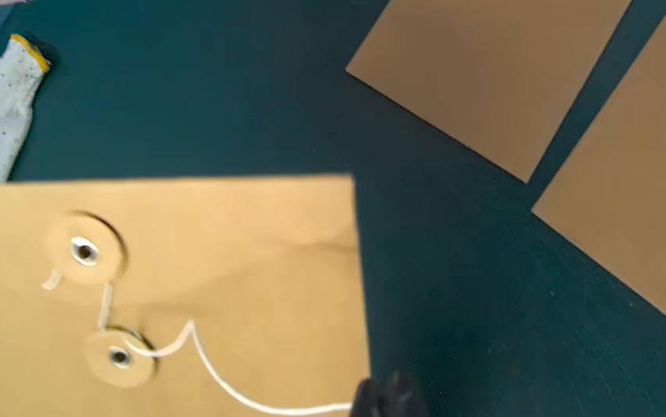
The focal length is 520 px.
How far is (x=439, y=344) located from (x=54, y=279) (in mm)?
264

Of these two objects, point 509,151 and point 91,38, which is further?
point 91,38

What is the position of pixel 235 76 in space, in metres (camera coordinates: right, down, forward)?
(-0.091, -0.119, 0.492)

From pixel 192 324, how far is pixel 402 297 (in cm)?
23.6

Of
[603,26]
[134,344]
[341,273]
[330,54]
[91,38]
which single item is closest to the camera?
[341,273]

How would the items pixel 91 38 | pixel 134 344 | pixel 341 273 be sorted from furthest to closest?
pixel 91 38 > pixel 134 344 > pixel 341 273

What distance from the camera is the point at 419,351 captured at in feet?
1.26

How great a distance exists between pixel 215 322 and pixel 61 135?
0.48 meters

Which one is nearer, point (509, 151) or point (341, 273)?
point (341, 273)

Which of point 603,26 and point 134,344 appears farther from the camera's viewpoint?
point 603,26

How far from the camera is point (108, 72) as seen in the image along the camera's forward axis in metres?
0.56

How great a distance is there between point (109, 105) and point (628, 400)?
0.51 m

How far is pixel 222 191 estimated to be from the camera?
6.11 inches

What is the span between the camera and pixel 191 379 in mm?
191

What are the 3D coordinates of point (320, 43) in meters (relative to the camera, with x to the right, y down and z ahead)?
(-0.010, -0.140, 0.459)

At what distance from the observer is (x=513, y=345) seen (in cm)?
35.7

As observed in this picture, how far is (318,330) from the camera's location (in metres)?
0.17

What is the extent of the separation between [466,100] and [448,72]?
28mm

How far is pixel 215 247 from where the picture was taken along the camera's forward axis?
0.538 ft

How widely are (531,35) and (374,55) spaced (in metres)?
0.13

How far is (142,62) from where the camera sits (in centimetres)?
54.3

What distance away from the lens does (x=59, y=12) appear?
613 mm

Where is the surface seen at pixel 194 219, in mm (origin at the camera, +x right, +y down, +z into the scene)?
(-40, 2, 161)
